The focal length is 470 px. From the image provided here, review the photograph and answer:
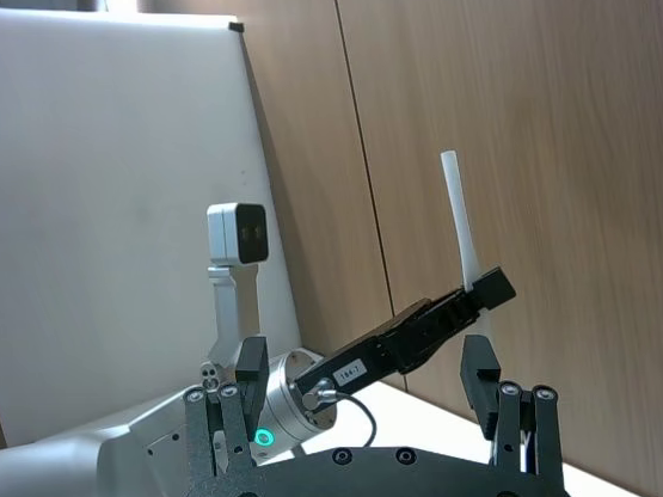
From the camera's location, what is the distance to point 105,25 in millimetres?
824

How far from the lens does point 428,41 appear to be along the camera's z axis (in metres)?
0.494

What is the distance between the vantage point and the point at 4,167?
0.764 m

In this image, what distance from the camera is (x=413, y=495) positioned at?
10.7 cm

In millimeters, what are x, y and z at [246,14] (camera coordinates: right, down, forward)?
(-158, -436, 876)

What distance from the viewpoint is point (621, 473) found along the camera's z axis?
0.409 meters

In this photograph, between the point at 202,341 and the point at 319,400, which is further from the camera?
the point at 202,341

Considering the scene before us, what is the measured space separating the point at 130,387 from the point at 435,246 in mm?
636

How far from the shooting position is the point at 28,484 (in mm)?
308

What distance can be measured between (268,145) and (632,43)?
694 millimetres

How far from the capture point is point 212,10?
1.020 m

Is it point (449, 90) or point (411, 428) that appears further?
point (411, 428)

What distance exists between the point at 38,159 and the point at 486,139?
0.723 metres

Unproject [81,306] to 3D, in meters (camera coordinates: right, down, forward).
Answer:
(-0.439, 0.102, 0.823)

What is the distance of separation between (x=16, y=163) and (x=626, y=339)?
88.3 cm

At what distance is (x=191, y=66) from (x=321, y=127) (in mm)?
338

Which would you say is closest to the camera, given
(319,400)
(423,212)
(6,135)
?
(319,400)

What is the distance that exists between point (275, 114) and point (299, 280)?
32.6cm

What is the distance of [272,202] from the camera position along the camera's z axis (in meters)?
0.977

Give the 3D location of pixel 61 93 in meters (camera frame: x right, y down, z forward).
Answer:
(-0.459, -0.263, 0.798)

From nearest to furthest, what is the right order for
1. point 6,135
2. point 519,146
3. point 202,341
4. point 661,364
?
point 661,364 → point 519,146 → point 6,135 → point 202,341

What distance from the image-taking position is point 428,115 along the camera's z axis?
521 mm

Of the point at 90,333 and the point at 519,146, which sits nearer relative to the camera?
the point at 519,146
